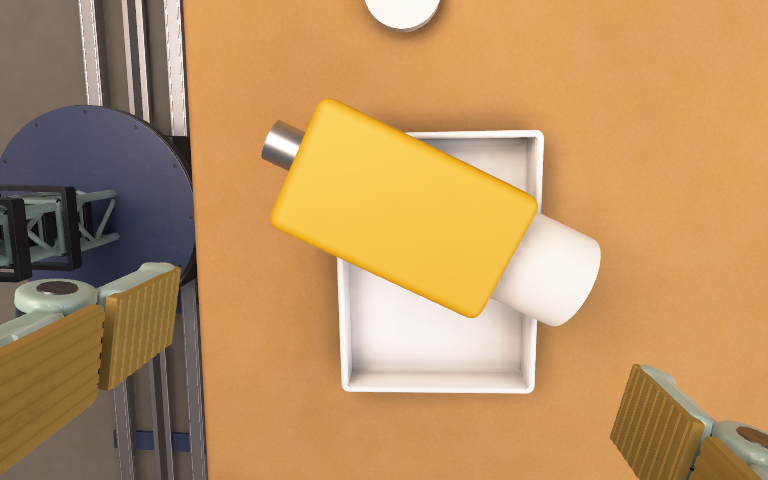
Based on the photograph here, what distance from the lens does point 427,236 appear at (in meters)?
0.463

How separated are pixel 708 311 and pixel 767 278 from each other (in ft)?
0.263

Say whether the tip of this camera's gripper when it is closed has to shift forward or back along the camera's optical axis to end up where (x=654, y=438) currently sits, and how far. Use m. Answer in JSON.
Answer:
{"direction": "back", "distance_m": 0.029}

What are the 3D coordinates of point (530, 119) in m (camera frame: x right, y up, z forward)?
(0.179, 0.147, 0.623)

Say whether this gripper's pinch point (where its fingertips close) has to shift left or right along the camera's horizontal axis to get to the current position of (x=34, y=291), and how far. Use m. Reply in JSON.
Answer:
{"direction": "left", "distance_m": 0.107}

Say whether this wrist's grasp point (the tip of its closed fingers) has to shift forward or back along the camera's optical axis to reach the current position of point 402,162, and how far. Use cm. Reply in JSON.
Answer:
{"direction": "forward", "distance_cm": 24.9}

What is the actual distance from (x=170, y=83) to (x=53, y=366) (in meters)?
1.368

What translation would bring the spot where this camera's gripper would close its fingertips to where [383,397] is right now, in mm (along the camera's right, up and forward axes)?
(-6, -173, 503)

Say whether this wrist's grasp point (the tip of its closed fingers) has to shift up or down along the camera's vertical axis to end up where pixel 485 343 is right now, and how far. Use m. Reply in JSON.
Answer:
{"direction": "down", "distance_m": 0.093}

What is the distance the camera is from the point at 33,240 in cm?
94.7

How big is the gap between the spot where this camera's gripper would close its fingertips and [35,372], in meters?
0.118

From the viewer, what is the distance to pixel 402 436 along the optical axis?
0.713 meters

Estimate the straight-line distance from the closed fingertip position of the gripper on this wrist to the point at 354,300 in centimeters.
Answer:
47.6

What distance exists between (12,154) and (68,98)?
29.9 centimetres

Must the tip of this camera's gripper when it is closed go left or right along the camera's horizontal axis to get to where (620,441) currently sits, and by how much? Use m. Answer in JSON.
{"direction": "right", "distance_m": 0.083}

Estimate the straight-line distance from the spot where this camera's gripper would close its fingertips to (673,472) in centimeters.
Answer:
9.9

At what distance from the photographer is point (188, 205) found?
117.1cm

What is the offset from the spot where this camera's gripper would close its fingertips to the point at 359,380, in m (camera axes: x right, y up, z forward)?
(-0.037, -0.138, 0.460)

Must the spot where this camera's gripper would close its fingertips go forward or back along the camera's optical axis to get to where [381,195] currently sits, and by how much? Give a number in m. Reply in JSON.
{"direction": "forward", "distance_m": 0.255}

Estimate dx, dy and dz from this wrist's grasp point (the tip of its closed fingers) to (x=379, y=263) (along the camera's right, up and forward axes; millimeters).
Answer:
(-9, 22, 269)
